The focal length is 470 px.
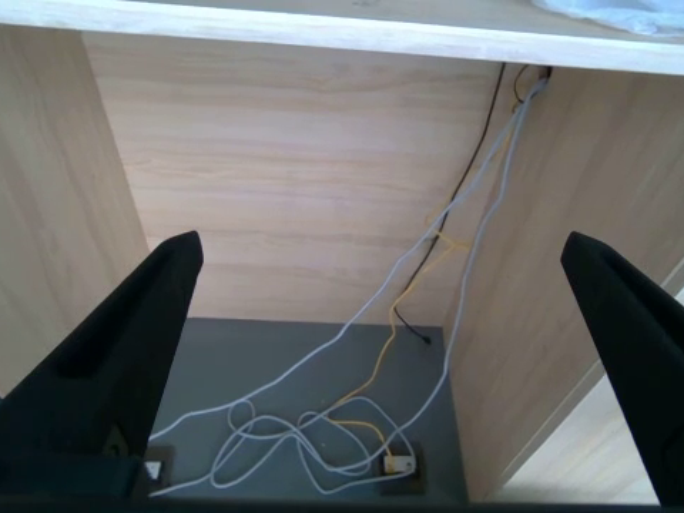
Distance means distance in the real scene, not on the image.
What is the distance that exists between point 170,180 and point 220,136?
0.480 feet

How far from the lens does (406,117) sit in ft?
2.68

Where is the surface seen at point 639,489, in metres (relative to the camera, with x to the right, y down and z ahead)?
(0.506, 0.396, 0.798)

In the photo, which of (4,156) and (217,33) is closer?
(217,33)

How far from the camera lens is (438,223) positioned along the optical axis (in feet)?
3.21

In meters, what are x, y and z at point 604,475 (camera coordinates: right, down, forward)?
(0.422, 0.351, 0.752)

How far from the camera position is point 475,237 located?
3.271ft

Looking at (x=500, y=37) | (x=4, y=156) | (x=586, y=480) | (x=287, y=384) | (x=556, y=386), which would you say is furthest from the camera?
(x=287, y=384)

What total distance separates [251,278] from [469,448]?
59.7cm

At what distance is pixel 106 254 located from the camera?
84.3 centimetres

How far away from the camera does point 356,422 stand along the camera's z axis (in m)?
0.98

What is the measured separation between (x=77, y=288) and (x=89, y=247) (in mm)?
71

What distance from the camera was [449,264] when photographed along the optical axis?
1058 millimetres

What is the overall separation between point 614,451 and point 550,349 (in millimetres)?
177

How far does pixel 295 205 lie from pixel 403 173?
22.3 centimetres

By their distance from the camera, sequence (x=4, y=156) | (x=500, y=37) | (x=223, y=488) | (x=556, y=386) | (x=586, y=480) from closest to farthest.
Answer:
(x=500, y=37) → (x=4, y=156) → (x=556, y=386) → (x=586, y=480) → (x=223, y=488)

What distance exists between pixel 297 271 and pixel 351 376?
10.96 inches

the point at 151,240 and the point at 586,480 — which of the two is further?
the point at 151,240

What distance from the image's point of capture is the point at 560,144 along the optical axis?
67.6 centimetres

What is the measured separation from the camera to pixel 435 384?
1.12 meters

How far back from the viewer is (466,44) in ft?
0.91

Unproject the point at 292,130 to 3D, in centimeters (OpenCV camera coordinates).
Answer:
(-8.3, -21.6, 84.1)

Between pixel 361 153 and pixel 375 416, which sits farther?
pixel 375 416
